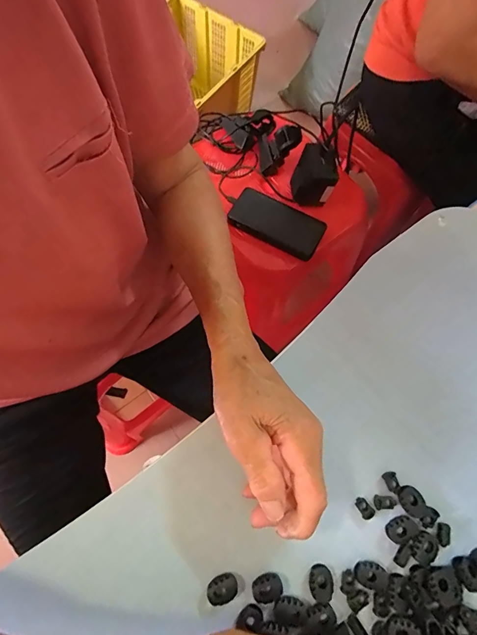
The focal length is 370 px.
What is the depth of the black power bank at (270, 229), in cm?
61.5
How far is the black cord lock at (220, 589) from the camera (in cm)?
26.0
